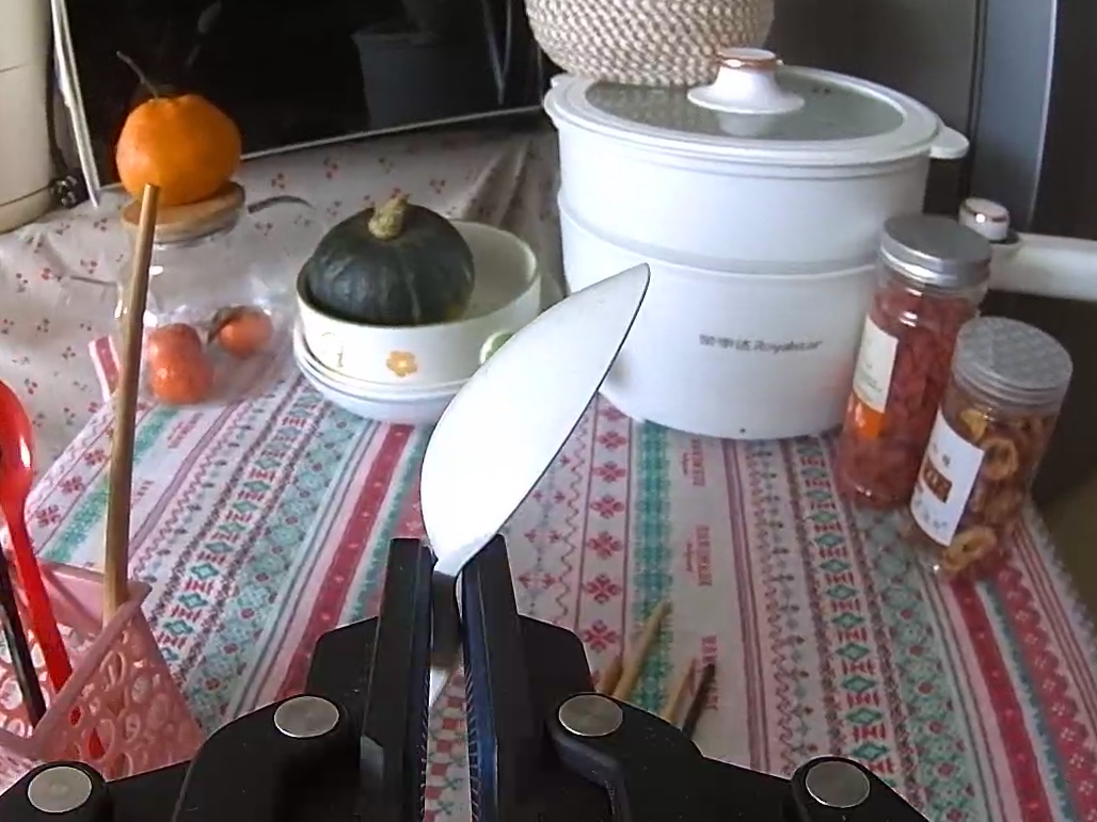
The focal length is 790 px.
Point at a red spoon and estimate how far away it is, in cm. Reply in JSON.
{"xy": [18, 477], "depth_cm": 24.8}
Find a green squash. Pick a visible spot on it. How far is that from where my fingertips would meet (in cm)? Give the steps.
Where the fingertips would meet: at (453, 563), depth ~ 12.9 cm
Green squash: at (392, 266), depth ~ 45.9 cm
Ahead = object depth - fingertip depth = 45.9 - 12.9 = 33.0 cm
Right of the fingertips ~ -3.3 cm
Down from the fingertips ~ -8.3 cm
Distance = sqrt(ahead**2 + right**2 + down**2) = sqrt(33.0**2 + (-3.3)**2 + (-8.3)**2) = 34.2 cm
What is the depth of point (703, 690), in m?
0.301
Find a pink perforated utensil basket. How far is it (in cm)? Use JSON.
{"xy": [120, 712], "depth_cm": 23.0}
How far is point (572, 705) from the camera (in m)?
0.082
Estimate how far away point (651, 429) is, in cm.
46.4
